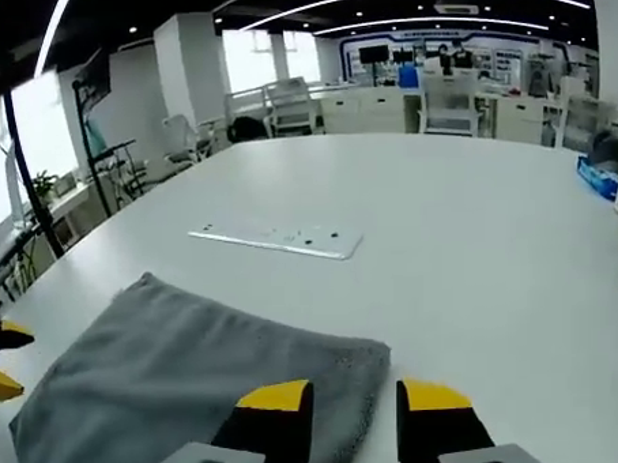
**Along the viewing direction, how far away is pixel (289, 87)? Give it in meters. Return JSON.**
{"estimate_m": 2.67}

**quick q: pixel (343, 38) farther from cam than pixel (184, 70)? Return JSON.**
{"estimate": true}

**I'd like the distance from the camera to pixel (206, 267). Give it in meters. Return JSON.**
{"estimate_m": 0.36}

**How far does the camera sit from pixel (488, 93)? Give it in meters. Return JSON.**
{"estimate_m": 1.94}

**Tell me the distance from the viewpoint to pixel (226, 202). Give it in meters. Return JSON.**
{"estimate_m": 0.55}

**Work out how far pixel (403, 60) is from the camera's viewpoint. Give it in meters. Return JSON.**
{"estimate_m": 4.87}

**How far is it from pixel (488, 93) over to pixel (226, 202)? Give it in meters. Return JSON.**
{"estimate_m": 2.46}

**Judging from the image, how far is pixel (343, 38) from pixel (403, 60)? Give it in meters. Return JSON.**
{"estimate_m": 2.28}

